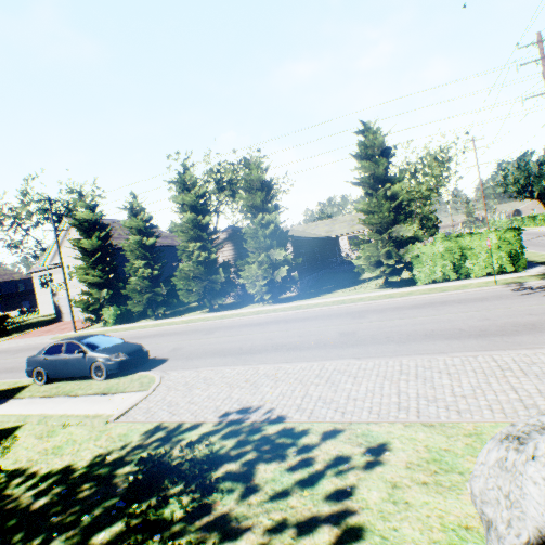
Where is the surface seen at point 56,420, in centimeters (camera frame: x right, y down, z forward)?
(-586, 404, 976)

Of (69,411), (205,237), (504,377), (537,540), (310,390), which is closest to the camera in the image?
(537,540)

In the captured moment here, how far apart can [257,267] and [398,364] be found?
16525 mm

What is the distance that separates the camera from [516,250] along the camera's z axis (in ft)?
60.9

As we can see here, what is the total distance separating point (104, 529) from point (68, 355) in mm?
9868

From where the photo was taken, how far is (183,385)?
10.7 meters

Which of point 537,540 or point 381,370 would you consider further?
point 381,370

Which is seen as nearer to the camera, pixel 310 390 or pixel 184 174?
pixel 310 390

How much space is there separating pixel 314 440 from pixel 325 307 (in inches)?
526

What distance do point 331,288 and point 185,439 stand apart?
72.4 ft

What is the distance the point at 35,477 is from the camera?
23.1 ft

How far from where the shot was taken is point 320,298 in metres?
23.9

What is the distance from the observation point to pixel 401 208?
21.7m

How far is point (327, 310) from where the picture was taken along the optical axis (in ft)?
62.1

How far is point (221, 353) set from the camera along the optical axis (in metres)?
13.8

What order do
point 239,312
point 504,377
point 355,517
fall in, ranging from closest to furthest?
point 355,517 < point 504,377 < point 239,312

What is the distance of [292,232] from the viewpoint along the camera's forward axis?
111 ft

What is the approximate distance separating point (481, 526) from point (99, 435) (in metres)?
7.94

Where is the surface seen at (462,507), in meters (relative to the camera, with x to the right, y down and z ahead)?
(2.29, 2.83, 4.17)

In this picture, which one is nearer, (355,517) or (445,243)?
(355,517)

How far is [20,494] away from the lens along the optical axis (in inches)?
257

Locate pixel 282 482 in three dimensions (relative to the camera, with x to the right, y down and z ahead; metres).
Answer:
(0.16, 3.18, 5.32)

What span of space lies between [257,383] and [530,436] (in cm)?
661
